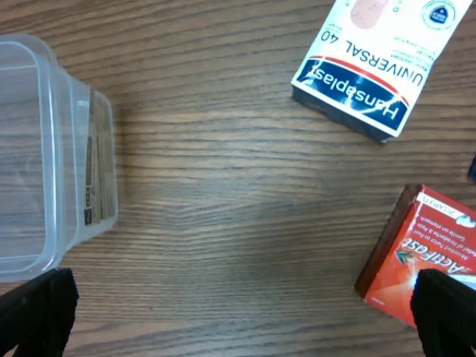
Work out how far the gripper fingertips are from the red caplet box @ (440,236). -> 7.4 inches
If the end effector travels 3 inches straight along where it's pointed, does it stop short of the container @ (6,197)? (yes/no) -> Yes
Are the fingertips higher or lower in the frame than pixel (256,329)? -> Higher
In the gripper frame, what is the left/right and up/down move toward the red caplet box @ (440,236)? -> Right 5.1 inches, down 2.7 inches
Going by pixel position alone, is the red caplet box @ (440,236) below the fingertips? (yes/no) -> No
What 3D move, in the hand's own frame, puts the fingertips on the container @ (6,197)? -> Left 7.7 inches, down 3.1 inches, forward 7.1 inches
